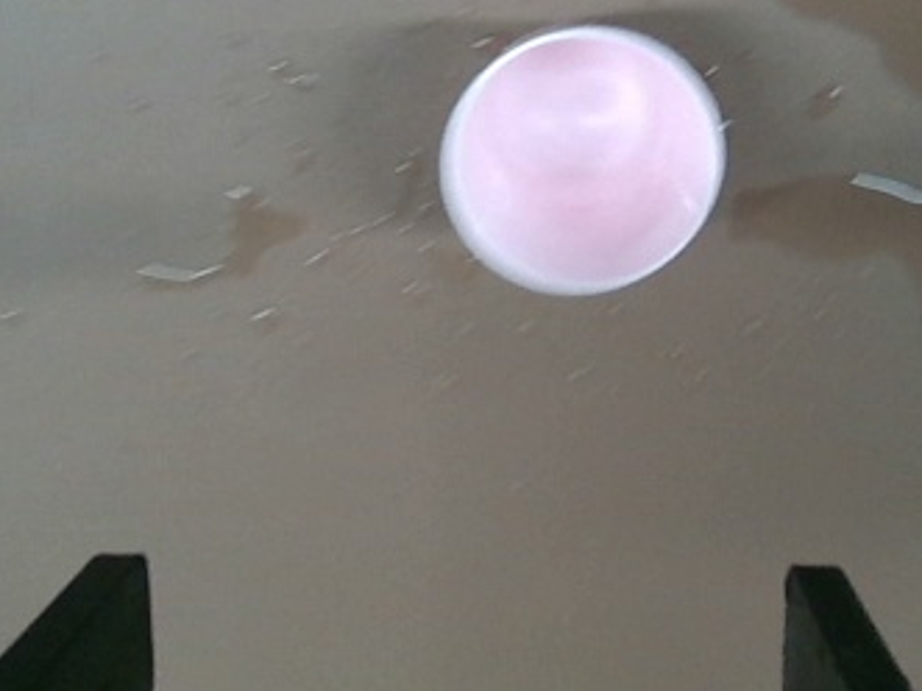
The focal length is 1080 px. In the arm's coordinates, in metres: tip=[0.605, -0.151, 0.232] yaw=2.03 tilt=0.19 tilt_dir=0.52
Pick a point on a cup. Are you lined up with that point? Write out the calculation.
Cup: pixel (580, 146)
Spot straight below the gripper: (500, 203)
Gap right in the image ≈ 0.029 m
Gap up in the image ≈ 0.026 m
Image right, in the arm's axes = (cos(yaw), sin(yaw)) = (cos(2.03), sin(2.03)) = (-0.443, 0.896)
Image up, in the arm's axes = (-sin(yaw), cos(yaw)) = (-0.896, -0.443)
Move = gap right × image right + gap up × image up = 0.029 × (-0.443, 0.896) + 0.026 × (-0.896, -0.443) = (-0.036, 0.014) m
Goal = tip + move = (0.605, -0.151) + (-0.036, 0.014) = (0.569, -0.137) m
Distance to move = √((-0.036)² + 0.014²) = 0.039 m
Lined up (within 0.02 m)? 0.039 ≥ 0.02, so no
